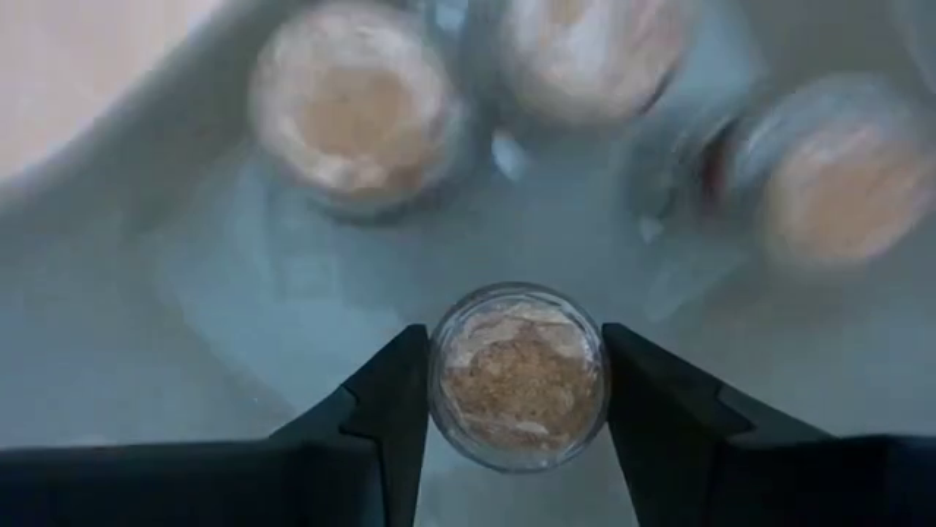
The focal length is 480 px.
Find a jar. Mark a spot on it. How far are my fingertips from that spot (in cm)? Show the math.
Where the fingertips would meet: at (516, 347), depth ≈ 10.9 cm
Jar: at (518, 360), depth ≈ 9.2 cm
Forward = object depth − fingertip depth = 9.2 − 10.9 = -1.7 cm
Right of the fingertips ≈ -0.1 cm
Down from the fingertips ≈ 0.0 cm
Total distance = √(forward² + right² + down²) = √((-1.7)² + (-0.1)² + 0.0²) = 1.7 cm
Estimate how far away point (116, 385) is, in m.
0.15
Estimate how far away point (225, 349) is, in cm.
15.4
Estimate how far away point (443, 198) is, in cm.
14.8
